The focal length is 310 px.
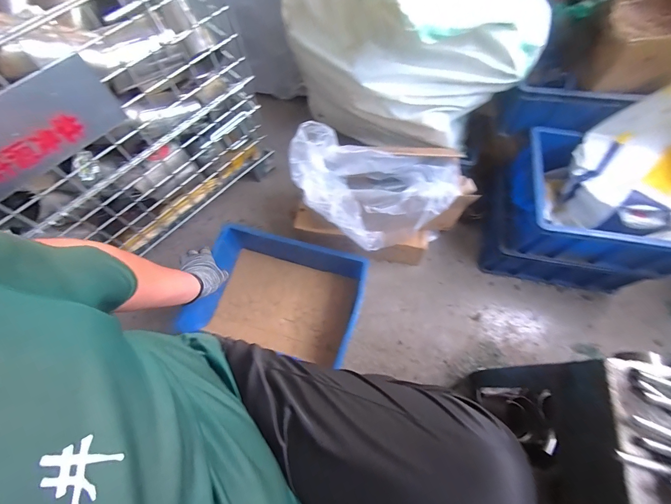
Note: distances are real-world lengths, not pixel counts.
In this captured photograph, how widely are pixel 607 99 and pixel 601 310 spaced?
551 mm

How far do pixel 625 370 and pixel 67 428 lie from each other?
0.570 metres

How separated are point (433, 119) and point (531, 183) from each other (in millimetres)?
289

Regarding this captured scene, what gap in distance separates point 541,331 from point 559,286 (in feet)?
0.480

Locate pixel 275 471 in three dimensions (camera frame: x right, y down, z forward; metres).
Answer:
(-0.066, 0.242, 0.340)

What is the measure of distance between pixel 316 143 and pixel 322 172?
0.194 feet

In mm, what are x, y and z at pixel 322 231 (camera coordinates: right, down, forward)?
(-37, -56, 862)

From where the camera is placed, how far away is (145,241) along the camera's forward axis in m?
0.812

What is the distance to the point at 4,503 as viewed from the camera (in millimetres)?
139

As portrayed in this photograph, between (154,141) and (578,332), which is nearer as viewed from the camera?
(154,141)

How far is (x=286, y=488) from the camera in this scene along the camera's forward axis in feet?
1.122

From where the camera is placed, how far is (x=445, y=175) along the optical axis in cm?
74.0

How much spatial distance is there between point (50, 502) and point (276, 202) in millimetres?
921

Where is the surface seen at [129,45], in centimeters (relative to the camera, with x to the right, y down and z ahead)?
(-35.6, -35.6, 53.1)

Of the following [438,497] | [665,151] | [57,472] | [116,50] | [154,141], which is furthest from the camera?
[665,151]

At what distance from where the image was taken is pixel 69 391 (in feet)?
0.573

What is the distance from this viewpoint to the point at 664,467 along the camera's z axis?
0.344 metres

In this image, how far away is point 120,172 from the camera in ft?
1.992

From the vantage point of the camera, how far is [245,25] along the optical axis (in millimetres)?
946

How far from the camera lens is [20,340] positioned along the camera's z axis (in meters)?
0.166

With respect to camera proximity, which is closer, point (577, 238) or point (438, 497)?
point (438, 497)

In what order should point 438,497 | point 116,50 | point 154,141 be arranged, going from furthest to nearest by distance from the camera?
1. point 154,141
2. point 116,50
3. point 438,497

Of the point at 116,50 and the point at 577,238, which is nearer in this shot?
the point at 116,50
